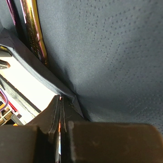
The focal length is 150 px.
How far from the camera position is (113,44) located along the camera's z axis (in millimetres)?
66

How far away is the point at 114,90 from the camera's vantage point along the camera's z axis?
88mm

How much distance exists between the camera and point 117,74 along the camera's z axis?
7.7 cm

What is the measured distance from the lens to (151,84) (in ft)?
0.223

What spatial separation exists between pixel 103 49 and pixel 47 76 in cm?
6.1

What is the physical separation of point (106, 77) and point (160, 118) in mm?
34

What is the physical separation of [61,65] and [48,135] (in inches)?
2.77

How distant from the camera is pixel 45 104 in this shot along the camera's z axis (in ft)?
0.767

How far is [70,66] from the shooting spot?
0.330 feet

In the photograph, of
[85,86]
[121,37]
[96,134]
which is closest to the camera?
[96,134]

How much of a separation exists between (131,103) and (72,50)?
0.147ft

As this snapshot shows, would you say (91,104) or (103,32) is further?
(91,104)

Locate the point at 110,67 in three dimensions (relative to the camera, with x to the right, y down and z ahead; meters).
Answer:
(0.014, -0.007, 0.076)

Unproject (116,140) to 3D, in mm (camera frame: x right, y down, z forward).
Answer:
(7, 13, 33)

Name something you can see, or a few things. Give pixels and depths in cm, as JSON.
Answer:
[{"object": "utensils", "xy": [35, 34], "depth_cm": 9.6}]

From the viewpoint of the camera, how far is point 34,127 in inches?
1.37

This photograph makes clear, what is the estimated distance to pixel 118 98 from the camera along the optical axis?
9.1cm

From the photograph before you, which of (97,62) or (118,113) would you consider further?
(118,113)
